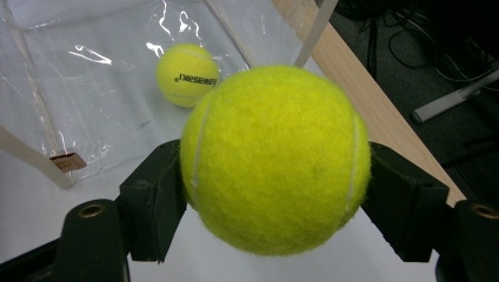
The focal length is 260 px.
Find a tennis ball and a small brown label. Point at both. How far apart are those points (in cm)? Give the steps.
Tennis ball: at (187, 67), depth ~ 24.7 cm
Small brown label: at (68, 161), depth ~ 20.6 cm
Difference across the image ~ 12.4 cm
Depth difference = 24.7 - 20.6 = 4.1 cm
Straight-line distance = sqrt(difference across the image**2 + depth difference**2) = sqrt(12.4**2 + 4.1**2) = 13.1 cm
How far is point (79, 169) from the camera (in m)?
0.25
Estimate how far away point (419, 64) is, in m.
1.41
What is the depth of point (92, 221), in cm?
5.9
